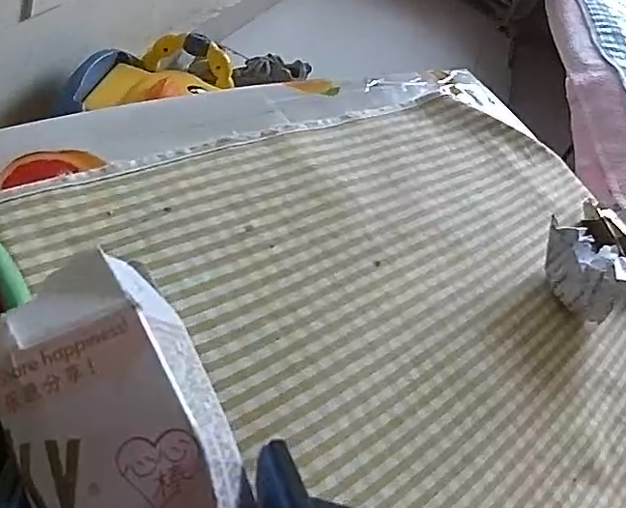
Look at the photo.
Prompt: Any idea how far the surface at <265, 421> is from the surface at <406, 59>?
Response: 63.3 inches.

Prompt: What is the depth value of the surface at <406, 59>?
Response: 66.8 inches.

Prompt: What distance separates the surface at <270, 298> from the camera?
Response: 12.2 inches.

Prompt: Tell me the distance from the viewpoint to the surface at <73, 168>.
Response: 12.2 inches.

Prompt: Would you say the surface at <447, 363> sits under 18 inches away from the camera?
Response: Yes.

